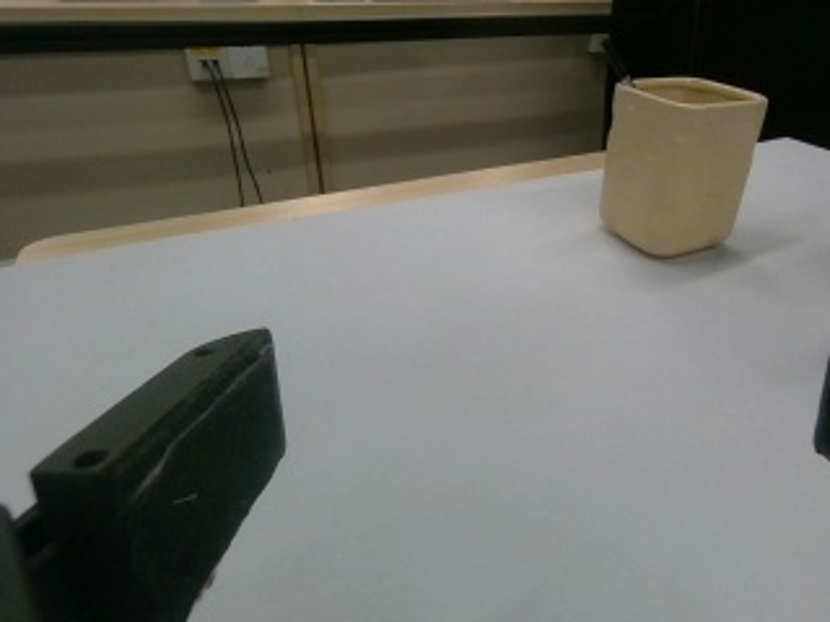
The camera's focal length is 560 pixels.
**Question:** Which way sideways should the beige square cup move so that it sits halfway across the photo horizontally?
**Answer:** left

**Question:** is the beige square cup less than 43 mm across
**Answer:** no

